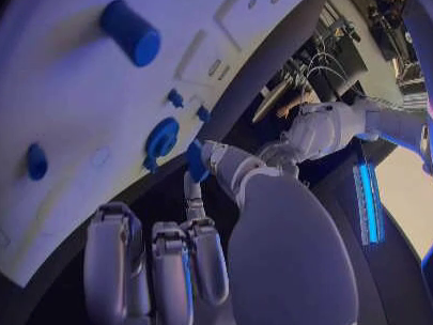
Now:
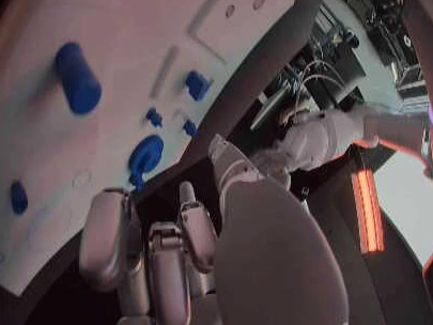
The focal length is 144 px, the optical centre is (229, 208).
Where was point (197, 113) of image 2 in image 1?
[210, 99]
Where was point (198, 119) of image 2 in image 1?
[211, 105]
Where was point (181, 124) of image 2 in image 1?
[196, 109]
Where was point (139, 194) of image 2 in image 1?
[152, 179]
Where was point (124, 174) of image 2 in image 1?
[140, 157]
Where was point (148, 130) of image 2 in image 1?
[167, 112]
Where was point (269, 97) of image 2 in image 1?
[272, 90]
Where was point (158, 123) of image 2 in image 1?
[179, 105]
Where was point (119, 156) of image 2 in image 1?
[138, 136]
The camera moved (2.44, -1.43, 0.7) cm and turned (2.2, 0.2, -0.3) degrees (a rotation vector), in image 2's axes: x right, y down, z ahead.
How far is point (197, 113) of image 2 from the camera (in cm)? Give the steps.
Same point in image 1: (210, 99)
Lens distortion: too large to triangulate
Estimated depth ≈ 25.2 cm
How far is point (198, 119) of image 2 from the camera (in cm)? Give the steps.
Same point in image 1: (211, 105)
Lens distortion: too large to triangulate
Estimated depth ≈ 27.8 cm
